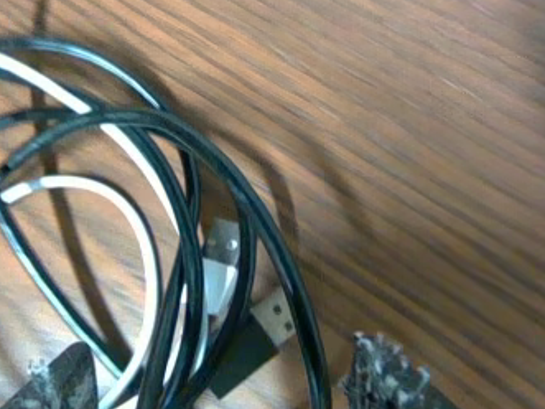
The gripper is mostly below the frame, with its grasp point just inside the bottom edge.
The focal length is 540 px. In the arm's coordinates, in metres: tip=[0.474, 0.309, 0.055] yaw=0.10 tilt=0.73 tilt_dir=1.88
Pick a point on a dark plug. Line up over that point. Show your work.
Dark plug: at (260, 332)
Spot straight below the gripper: (251, 388)
Offset right in the image ≈ 0.004 m
Offset up in the image ≈ 0.016 m
Image right, in the arm's axes = (cos(yaw), sin(yaw)) = (cos(0.10), sin(0.10)) = (0.995, 0.100)
Image up, in the arm's axes = (-sin(yaw), cos(yaw)) = (-0.100, 0.995)
Move = offset right * image right + offset up * image up = 0.004 * (0.995, 0.100) + 0.016 * (-0.100, 0.995) = (0.002, 0.016) m
New position = tip + move = (0.474, 0.309) + (0.002, 0.016) = (0.476, 0.325) m
Distance to move = sqrt(0.002^2 + 0.016^2) = 0.016 m
Lined up before moving (within 0.02 m)? 0.016 < 0.02, so yes
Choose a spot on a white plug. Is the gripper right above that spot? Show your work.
White plug: at (219, 266)
Spot straight below the gripper: (251, 388)
Offset right in the image ≈ -0.009 m
Offset up in the image ≈ 0.034 m
Image right, in the arm's axes = (cos(yaw), sin(yaw)) = (cos(0.10), sin(0.10)) = (0.995, 0.100)
Image up, in the arm's axes = (-sin(yaw), cos(yaw)) = (-0.100, 0.995)
Move = offset right * image right + offset up * image up = -0.009 * (0.995, 0.100) + 0.034 * (-0.100, 0.995) = (-0.012, 0.033) m
New position = tip + move = (0.474, 0.309) + (-0.012, 0.033) = (0.462, 0.342) m
Distance to move = sqrt((-0.012)^2 + 0.033^2) = 0.035 m
Lined up (within 0.02 m)? 0.035 >= 0.02, so no
